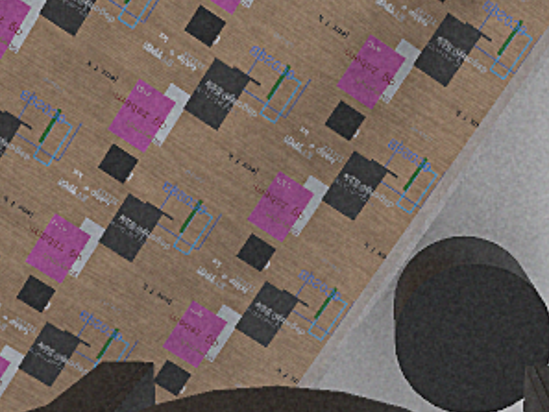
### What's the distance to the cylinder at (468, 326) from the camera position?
Around 0.7 feet.

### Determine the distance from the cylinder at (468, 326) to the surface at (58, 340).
Around 4.0 feet.

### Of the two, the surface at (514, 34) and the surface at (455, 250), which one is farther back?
The surface at (514, 34).

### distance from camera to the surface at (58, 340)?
Around 4.4 feet.

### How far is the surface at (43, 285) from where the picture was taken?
Around 4.4 feet.

